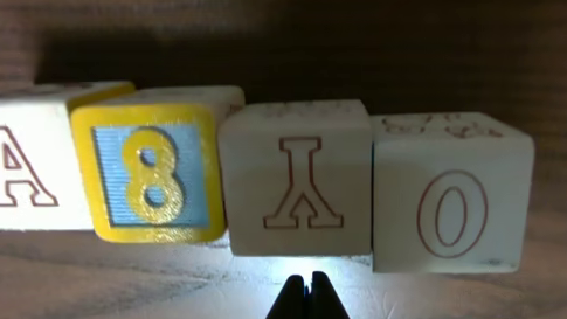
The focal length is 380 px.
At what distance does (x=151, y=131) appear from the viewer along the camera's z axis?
7.6cm

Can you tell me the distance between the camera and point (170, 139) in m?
0.08

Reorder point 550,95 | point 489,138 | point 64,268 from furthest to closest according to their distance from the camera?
1. point 64,268
2. point 550,95
3. point 489,138

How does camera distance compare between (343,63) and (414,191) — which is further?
(343,63)

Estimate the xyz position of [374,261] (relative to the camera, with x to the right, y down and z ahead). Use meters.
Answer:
(0.019, 0.021, 0.078)

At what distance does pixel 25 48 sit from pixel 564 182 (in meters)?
0.15

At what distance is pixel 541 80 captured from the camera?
0.301 ft

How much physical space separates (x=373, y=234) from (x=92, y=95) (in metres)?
0.07

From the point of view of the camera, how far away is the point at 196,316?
0.408 ft

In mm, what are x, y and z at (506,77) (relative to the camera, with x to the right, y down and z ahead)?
(56, -21, 93)

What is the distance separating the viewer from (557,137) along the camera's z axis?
95 millimetres

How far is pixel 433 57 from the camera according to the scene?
0.306ft

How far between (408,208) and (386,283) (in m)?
0.05

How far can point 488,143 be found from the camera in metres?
0.07

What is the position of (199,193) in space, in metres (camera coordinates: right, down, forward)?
(-0.017, 0.007, 0.079)

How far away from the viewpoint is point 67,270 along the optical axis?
0.409ft

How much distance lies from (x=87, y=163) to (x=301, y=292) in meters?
0.05

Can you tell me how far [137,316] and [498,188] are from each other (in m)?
0.12

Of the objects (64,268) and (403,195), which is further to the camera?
(64,268)

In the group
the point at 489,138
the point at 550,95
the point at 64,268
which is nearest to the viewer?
the point at 489,138

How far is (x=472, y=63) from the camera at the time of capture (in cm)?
9.3

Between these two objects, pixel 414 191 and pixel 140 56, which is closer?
pixel 414 191

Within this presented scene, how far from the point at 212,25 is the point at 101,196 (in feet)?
0.16
